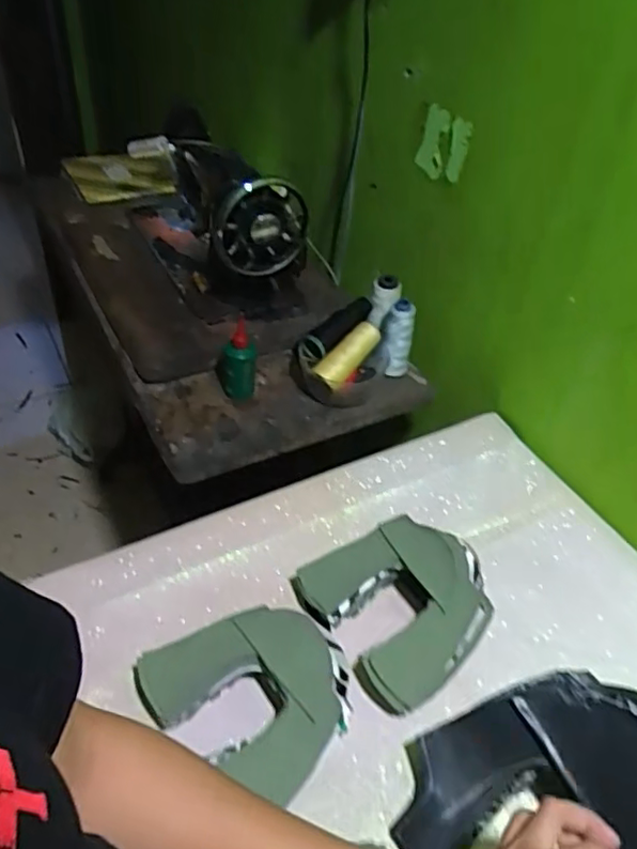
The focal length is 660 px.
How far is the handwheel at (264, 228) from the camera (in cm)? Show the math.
Endpoints: (259, 178), (259, 278)
Actual size: about 13.8 cm
Size in pixels = 278 - 178 = 100 px
Depth = focal length * actual size / size in pixels = 660 * 13.8 / 100 = 91.1 cm
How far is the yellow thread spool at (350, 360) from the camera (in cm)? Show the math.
Endpoints: (373, 324), (323, 381)
Actual size: about 10.3 cm
Size in pixels = sqrt((373 - 323)^2 + (381 - 324)^2) = 76 px
Depth = focal length * actual size / size in pixels = 660 * 10.3 / 76 = 89.4 cm
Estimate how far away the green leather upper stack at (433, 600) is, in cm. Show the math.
Endpoints: (327, 553), (433, 695)
Actual size: about 17.5 cm
Size in pixels = sqrt((433 - 327)^2 + (695 - 553)^2) = 177 px
Depth = focal length * actual size / size in pixels = 660 * 17.5 / 177 = 65.3 cm
